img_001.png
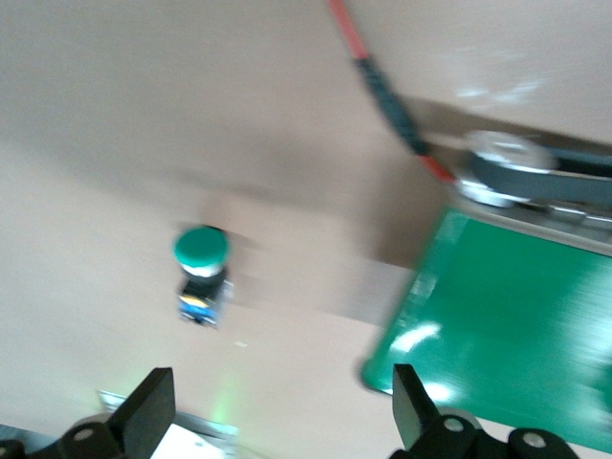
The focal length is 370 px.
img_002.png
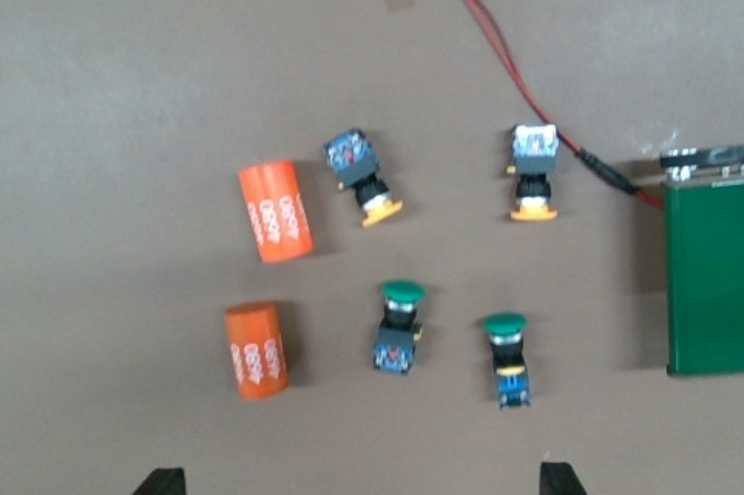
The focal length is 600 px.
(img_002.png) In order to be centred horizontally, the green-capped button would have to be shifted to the left.
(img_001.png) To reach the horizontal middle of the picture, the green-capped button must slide right.
